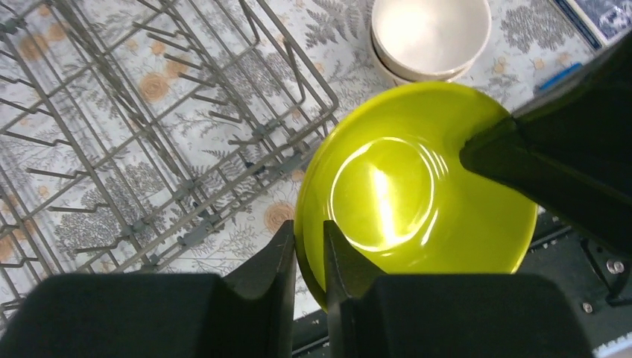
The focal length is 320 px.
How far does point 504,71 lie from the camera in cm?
38.4

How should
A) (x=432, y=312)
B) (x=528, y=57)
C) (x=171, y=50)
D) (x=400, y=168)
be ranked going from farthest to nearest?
1. (x=171, y=50)
2. (x=528, y=57)
3. (x=400, y=168)
4. (x=432, y=312)

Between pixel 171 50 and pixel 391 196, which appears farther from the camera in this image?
pixel 171 50

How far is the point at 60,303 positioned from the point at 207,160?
382mm

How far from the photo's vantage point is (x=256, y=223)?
1.259 ft

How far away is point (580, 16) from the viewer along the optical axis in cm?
37.0

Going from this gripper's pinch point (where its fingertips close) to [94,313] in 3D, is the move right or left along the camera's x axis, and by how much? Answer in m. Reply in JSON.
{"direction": "left", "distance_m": 0.020}

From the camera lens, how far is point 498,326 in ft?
0.10

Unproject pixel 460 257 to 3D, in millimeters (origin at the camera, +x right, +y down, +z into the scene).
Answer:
(76, 40, 170)

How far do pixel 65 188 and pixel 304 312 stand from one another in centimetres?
33.5

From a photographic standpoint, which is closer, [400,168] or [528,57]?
[400,168]

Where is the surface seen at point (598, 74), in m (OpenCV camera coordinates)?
(0.077, -0.029, 0.086)

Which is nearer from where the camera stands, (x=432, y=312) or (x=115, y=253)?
(x=432, y=312)

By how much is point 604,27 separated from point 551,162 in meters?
0.39

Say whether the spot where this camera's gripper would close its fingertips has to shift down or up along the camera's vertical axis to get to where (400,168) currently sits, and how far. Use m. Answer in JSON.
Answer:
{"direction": "up", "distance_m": 0.027}

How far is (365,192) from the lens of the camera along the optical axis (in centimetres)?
17.8

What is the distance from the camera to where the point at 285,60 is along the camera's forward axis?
39.1 centimetres

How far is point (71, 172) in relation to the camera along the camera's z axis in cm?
40.5

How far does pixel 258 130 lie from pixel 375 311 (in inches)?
14.69

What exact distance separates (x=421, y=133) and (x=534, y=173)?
0.179 ft

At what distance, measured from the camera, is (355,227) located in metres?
0.18

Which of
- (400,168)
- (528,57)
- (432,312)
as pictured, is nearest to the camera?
(432,312)

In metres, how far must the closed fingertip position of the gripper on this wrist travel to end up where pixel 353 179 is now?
0.04

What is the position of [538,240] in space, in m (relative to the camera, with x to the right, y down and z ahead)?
(0.254, 0.067, 0.364)

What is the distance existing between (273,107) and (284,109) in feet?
0.05

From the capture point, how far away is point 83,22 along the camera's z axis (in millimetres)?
427

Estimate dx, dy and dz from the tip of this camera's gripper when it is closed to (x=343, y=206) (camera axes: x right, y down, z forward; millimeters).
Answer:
(17, -5, 27)
